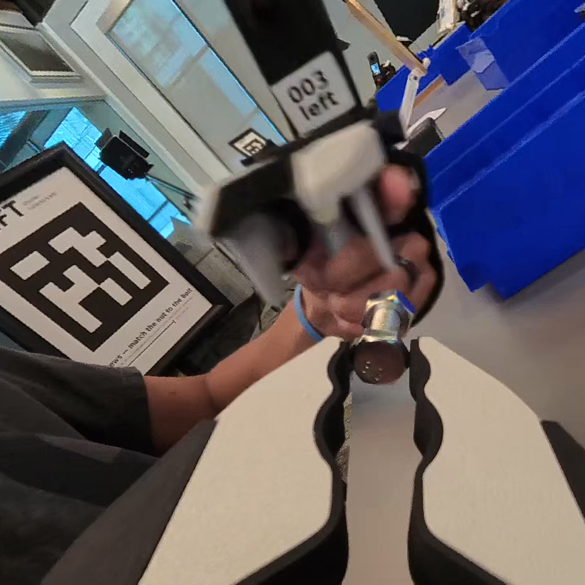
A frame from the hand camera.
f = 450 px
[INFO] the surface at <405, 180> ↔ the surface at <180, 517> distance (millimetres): 188
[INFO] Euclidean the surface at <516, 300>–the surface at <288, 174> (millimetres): 229
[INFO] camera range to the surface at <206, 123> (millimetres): 5386
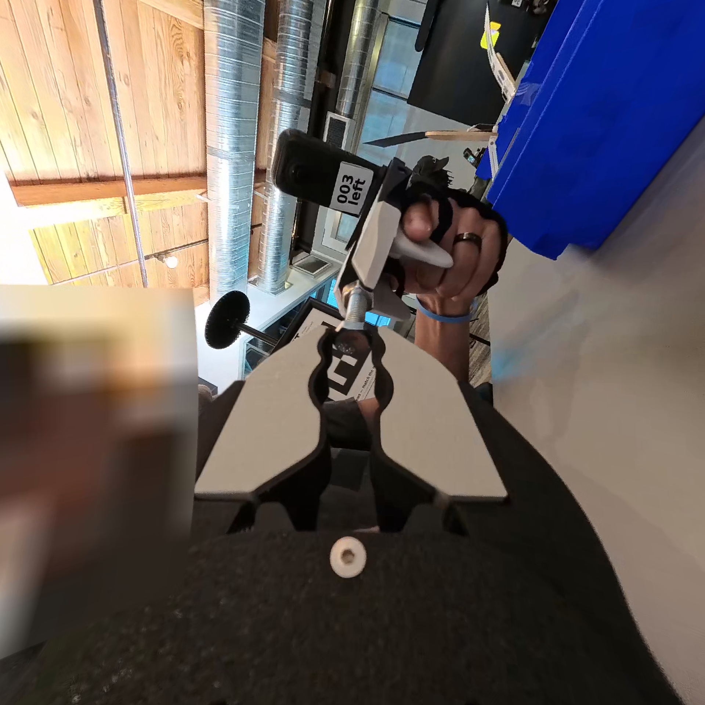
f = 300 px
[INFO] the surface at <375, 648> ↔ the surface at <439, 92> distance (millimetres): 4190
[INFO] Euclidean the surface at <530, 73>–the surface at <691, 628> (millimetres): 920
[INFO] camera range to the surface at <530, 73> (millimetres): 639
